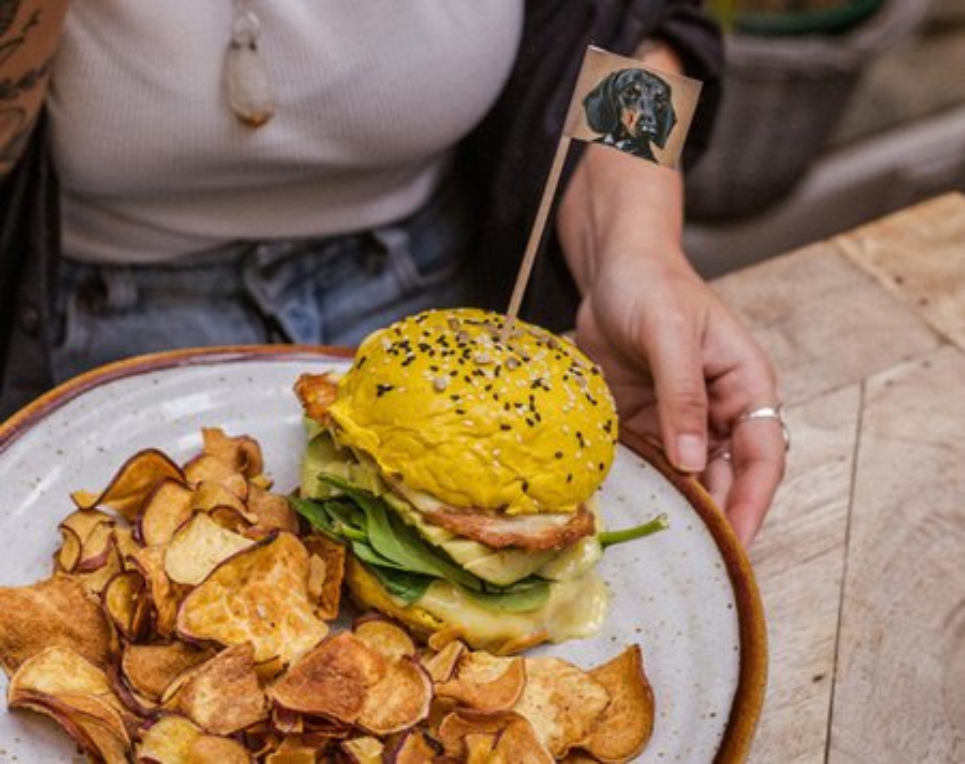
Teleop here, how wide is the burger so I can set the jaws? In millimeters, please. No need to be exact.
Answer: 107 millimetres
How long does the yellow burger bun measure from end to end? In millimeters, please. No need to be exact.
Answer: 99 millimetres
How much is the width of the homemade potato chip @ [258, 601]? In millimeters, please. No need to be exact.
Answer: 44 millimetres
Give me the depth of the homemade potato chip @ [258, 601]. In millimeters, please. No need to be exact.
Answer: 663 millimetres
